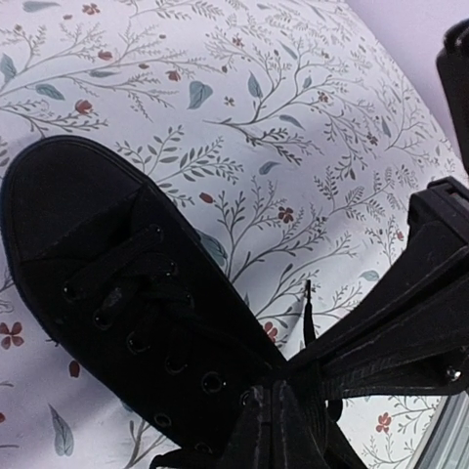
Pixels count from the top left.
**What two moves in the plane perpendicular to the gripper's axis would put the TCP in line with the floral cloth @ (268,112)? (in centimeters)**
left: 0.3 and up: 6.0

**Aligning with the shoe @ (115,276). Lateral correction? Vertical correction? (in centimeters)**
left: 6.1 and up: 1.9

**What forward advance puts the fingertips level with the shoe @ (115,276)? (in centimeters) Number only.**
3.8

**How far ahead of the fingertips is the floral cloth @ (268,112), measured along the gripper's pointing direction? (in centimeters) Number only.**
22.8

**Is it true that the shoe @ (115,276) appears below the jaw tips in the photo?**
no

